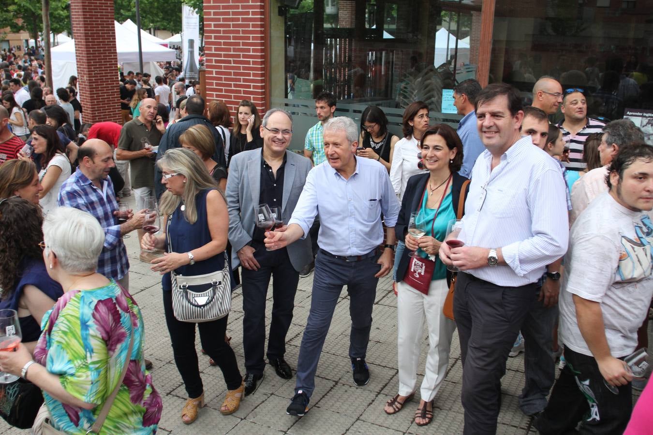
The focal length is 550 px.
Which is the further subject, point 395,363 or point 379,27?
point 379,27

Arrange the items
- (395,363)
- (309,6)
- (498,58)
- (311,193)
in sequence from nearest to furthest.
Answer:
(311,193), (395,363), (498,58), (309,6)

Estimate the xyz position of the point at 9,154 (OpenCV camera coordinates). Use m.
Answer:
(-3.71, -0.73, 6.39)

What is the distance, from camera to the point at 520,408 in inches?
153

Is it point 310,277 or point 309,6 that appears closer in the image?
point 310,277

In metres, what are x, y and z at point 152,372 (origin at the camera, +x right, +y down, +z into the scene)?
(-1.43, 1.28, 4.48)

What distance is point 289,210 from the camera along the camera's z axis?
164 inches

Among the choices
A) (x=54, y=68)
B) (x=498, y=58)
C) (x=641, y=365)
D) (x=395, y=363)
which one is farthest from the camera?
(x=54, y=68)

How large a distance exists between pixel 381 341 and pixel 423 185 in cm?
183

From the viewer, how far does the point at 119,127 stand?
877 centimetres

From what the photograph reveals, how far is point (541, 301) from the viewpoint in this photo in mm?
3320

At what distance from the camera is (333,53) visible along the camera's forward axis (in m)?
8.25

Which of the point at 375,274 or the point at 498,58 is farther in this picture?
the point at 498,58

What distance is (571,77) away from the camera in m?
6.73

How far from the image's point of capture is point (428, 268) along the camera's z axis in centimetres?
358

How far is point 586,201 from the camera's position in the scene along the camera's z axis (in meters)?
3.77

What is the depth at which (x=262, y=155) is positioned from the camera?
4.18 meters

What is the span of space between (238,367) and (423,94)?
177 inches

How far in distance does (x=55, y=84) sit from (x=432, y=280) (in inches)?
818

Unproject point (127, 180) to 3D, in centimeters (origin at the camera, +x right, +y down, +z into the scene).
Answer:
(-379, -71, 1041)

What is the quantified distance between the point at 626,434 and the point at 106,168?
3684 millimetres

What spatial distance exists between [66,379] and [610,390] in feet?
8.56

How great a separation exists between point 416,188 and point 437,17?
15.9 feet
